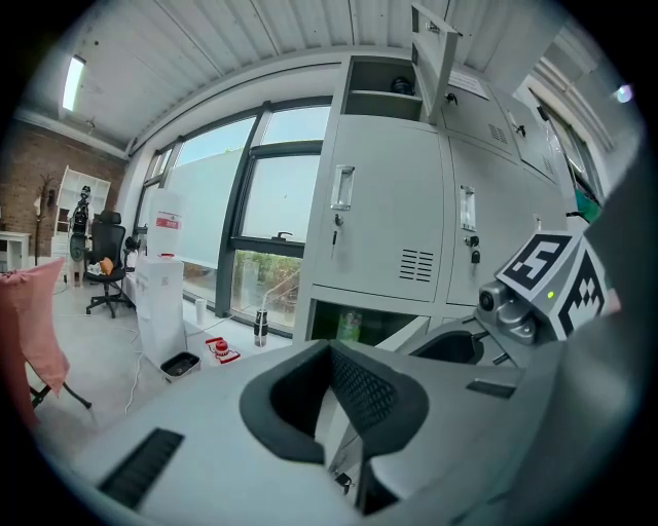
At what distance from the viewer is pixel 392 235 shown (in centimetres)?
29.4

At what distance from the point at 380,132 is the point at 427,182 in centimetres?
16.7

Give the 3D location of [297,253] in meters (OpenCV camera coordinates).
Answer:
(-0.206, -0.046, 1.074)

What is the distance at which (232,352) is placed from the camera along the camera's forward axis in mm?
647

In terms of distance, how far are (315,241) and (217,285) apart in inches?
48.81

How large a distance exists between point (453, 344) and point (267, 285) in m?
1.21

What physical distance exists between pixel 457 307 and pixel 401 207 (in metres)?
0.24

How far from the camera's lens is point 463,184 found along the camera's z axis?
0.873 ft

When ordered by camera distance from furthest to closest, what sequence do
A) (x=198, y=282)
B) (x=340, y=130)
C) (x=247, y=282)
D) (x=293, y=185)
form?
1. (x=198, y=282)
2. (x=247, y=282)
3. (x=293, y=185)
4. (x=340, y=130)

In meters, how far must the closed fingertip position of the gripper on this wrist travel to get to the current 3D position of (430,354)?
0.11

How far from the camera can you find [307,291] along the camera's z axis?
0.32 metres

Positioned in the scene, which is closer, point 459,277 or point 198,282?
point 459,277

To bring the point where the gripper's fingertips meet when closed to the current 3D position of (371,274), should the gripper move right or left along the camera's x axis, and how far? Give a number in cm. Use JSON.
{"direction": "right", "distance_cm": 8.0}

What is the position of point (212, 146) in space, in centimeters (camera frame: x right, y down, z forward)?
(-135.9, -134.8, 133.8)

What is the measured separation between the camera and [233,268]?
4.003 ft

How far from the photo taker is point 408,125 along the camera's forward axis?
11.38 inches

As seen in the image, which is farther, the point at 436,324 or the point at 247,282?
the point at 247,282

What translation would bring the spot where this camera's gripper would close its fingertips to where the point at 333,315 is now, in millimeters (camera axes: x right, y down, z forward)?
(11, 112, 329)

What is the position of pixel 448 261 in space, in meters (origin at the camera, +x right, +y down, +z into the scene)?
(0.251, 0.004, 0.272)

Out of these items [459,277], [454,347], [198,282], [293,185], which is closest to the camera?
[454,347]

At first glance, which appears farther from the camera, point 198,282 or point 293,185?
point 198,282

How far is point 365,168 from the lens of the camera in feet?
1.00

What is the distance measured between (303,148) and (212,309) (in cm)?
159.3

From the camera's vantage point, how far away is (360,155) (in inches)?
12.10

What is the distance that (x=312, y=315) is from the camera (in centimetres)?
32.8

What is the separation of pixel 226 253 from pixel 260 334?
0.71 m

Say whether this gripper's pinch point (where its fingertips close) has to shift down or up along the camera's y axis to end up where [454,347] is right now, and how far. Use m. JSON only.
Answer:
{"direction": "down", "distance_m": 0.034}
